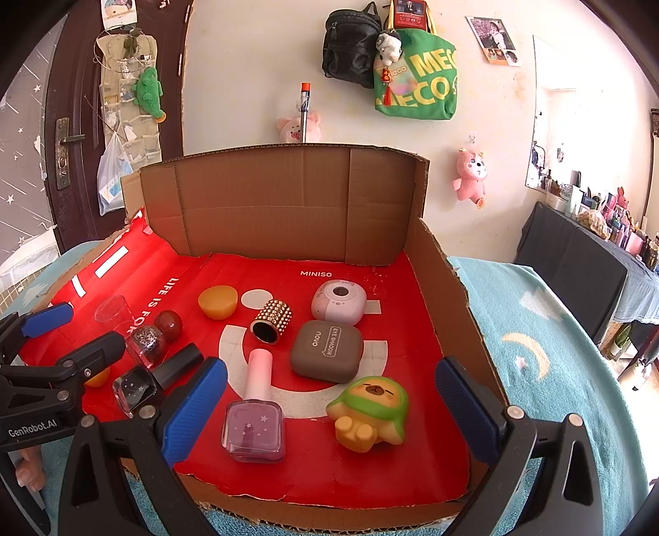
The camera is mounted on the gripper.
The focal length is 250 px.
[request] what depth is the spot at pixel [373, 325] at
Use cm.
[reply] Approx. 21.7 cm
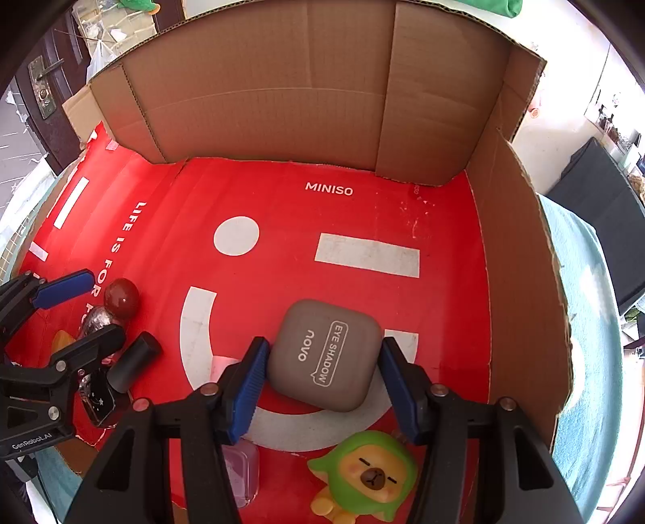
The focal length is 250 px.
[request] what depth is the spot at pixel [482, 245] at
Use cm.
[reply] Approx. 12.0 cm
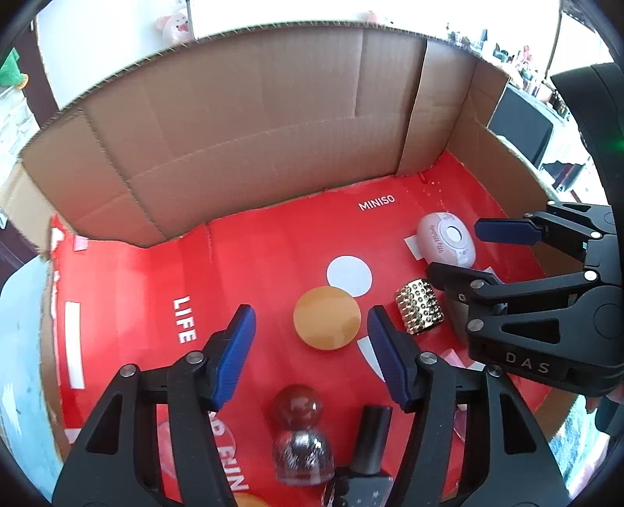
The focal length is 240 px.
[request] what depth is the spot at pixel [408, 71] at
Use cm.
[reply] Approx. 12.2 cm
